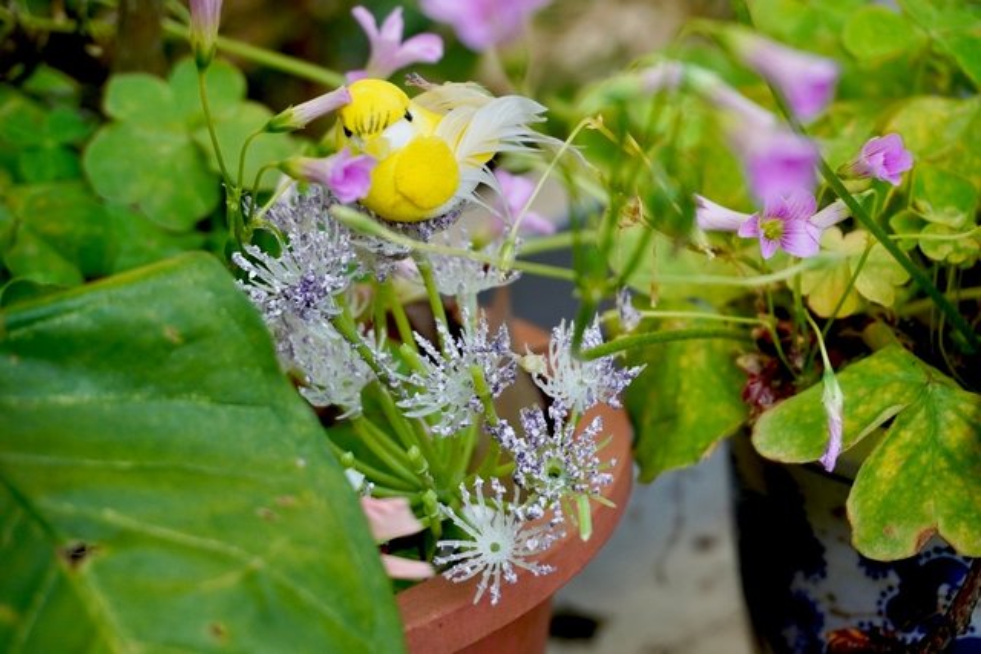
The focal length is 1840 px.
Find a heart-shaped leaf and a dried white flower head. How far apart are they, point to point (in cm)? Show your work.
Heart-shaped leaf: at (903, 455), depth ~ 52.7 cm
Dried white flower head: at (301, 262), depth ~ 50.5 cm
Offset in the image plane ~ 17.9 cm
Depth offset = 52.7 - 50.5 = 2.2 cm
Total distance = sqrt(offset in the image plane**2 + depth offset**2) = sqrt(17.9**2 + 2.2**2) = 18.0 cm
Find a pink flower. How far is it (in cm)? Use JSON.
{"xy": [776, 222], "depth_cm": 51.4}
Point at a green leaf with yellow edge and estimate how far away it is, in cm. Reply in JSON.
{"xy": [684, 402], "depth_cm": 58.5}
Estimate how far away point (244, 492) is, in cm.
44.3
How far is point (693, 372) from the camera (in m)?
0.587
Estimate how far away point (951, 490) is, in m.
0.523
